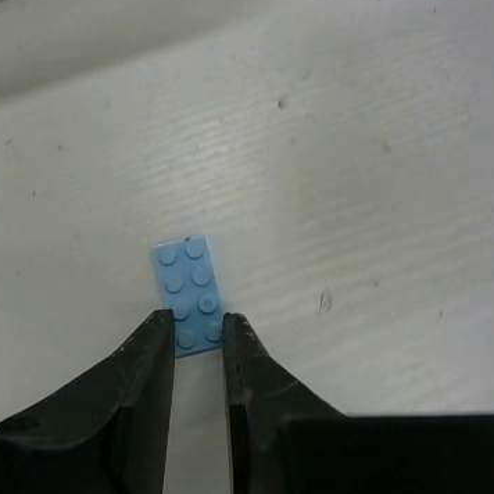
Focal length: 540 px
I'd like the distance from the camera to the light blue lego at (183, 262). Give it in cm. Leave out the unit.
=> 15.8
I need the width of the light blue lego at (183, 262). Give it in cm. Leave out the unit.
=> 1.6
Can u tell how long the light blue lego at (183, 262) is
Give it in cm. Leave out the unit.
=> 3.3
